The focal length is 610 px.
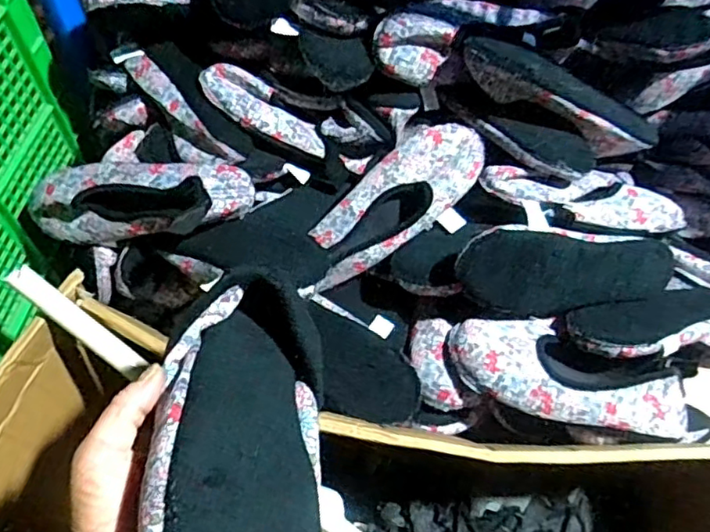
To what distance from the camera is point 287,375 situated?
15.54 inches

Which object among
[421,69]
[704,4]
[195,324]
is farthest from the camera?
[704,4]

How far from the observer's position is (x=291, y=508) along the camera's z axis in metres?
0.307

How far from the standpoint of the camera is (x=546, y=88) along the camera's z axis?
2.203 ft

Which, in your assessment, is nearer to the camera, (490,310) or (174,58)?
(490,310)

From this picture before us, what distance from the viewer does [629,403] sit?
24.58 inches

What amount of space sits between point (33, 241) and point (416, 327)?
20.93 inches

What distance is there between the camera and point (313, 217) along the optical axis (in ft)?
2.483

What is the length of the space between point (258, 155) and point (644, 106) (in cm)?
58.1

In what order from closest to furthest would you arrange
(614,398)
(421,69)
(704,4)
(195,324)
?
(195,324)
(614,398)
(421,69)
(704,4)

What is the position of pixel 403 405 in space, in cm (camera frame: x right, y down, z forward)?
(5.0, 14.4, 62.8)

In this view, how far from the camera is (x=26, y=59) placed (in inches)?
28.66

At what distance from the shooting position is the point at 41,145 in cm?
78.5

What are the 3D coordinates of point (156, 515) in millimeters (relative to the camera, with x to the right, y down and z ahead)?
(-87, 109, 268)

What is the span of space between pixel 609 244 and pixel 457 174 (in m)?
0.179

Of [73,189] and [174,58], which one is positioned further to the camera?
[174,58]

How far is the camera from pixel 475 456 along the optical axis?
0.584 m

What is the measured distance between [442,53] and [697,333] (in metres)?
0.431

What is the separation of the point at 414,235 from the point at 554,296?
164 millimetres

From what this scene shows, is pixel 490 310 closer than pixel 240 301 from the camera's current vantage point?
No

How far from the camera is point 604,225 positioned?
28.22 inches

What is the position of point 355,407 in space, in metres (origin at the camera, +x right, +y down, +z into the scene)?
(0.000, 0.147, 0.631)

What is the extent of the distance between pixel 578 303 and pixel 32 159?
683mm
